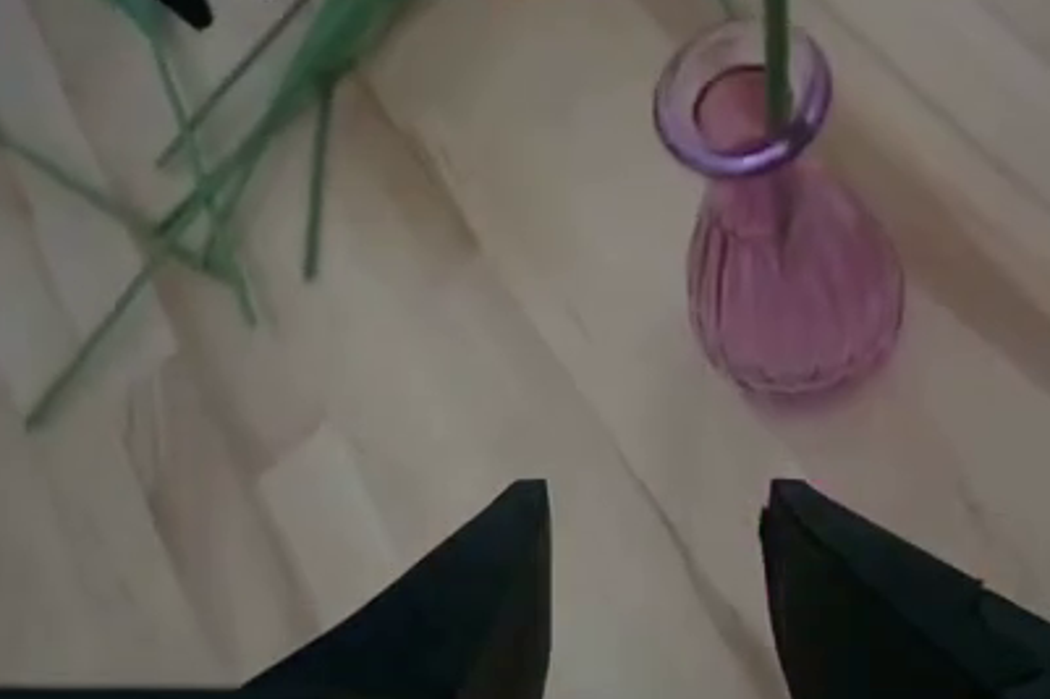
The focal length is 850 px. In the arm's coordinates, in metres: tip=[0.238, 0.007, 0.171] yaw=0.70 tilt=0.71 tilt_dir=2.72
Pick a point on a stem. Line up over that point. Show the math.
Stem: at (776, 92)
Going straight down, the gripper lands at: (810, 563)
Error right in the picture ≈ 0.015 m (as if seen from straight overhead; perspective puts the point's pixel left of the landing spot)
Error up in the picture ≈ 0.076 m
Picture right, in the arm's axes = (cos(yaw), sin(yaw)) = (cos(0.70), sin(0.70)) = (0.765, 0.644)
Picture up, in the arm's axes = (-sin(yaw), cos(yaw)) = (-0.644, 0.765)
Move = error right * picture right + error up * picture up = 0.015 * (0.765, 0.644) + 0.076 * (-0.644, 0.765) = (-0.037, 0.068) m
Target = tip + move = (0.238, 0.007) + (-0.037, 0.068) = (0.201, 0.075) m
Length of the move = sqrt((-0.037)^2 + 0.068^2) = 0.077 m
Lined up to begin with (within 0.02 m)? 0.077 >= 0.02, so no
